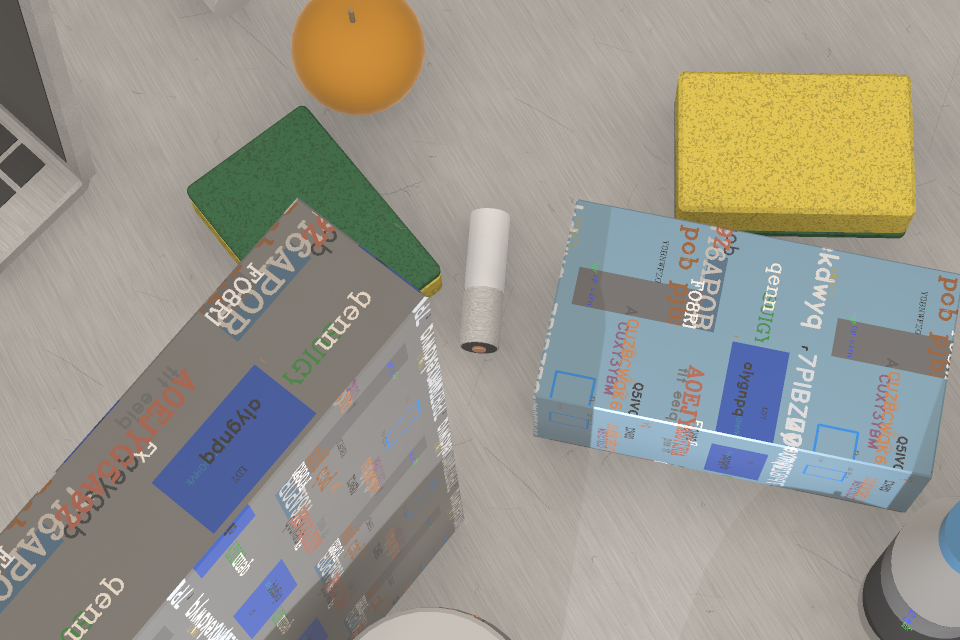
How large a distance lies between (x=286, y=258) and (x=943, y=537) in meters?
0.28

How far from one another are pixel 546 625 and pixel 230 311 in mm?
331

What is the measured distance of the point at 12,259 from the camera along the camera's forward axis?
96.3 cm

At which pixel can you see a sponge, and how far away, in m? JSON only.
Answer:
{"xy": [795, 153], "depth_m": 0.937}

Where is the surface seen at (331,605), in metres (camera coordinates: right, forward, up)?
(-0.057, 0.796, -0.110)

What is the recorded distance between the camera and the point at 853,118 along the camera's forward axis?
941 mm

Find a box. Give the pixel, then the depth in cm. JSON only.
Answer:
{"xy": [747, 356], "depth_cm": 87.2}

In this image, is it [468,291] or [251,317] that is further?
[468,291]

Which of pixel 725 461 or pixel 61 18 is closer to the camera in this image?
pixel 725 461

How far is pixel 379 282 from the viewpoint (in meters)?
0.62

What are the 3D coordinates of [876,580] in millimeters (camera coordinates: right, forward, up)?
(164, 855, -108)

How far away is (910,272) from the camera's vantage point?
34.69 inches

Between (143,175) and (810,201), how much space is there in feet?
1.03

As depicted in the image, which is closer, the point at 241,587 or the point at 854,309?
the point at 241,587

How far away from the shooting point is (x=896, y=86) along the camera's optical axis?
946 mm

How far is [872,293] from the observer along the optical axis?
0.88 meters

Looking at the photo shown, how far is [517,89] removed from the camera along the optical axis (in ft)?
3.24

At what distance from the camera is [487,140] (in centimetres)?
97.9

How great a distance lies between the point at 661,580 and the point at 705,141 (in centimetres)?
20.0
